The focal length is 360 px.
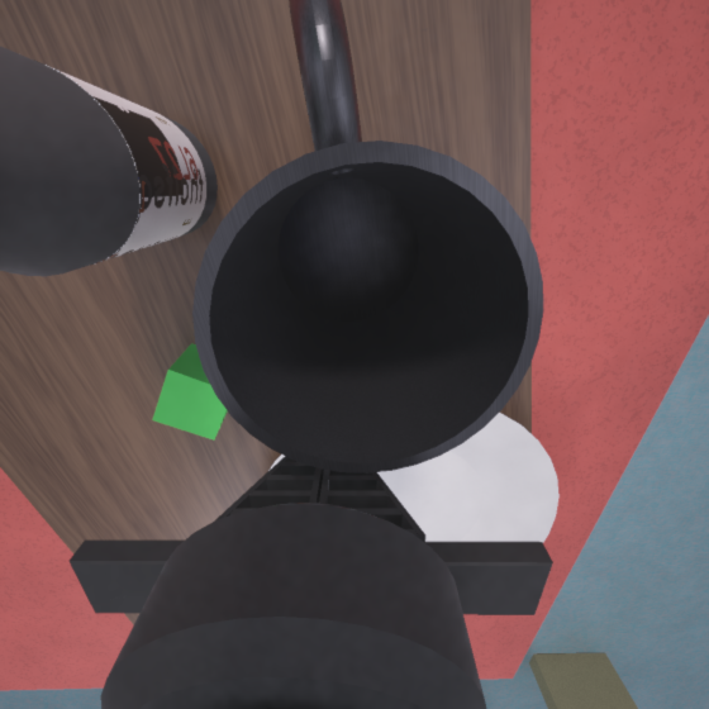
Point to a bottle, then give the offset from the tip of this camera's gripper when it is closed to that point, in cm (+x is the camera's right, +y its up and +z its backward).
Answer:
[90,172], offset (-4.5, 6.5, 6.4)

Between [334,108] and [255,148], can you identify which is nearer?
[334,108]

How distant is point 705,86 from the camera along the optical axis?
147mm

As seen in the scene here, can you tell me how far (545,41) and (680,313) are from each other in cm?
15.0

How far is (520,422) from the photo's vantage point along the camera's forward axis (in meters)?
0.21

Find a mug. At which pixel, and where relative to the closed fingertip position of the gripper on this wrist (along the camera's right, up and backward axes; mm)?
(365,289), offset (14, 59, -31)

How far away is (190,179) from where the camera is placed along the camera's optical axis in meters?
0.12

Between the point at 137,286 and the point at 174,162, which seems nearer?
the point at 174,162

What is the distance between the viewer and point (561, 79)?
0.14 meters

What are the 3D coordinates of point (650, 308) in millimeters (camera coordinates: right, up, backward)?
(155, 24, -188)

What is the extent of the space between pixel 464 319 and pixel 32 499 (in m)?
0.27

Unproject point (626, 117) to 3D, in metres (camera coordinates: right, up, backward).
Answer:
(0.114, 0.100, -0.150)

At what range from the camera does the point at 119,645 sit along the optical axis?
28.3 centimetres

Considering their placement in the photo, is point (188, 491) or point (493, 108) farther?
point (188, 491)

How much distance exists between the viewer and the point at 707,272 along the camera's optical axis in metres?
0.18

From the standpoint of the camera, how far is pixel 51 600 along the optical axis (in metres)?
0.26

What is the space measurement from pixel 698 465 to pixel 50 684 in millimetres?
1906

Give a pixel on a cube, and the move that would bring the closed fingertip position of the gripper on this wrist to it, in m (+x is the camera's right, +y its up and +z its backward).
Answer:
(190, 398), offset (-0.063, 0.009, -0.022)

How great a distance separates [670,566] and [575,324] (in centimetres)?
218.9

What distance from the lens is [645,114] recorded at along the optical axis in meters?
0.15
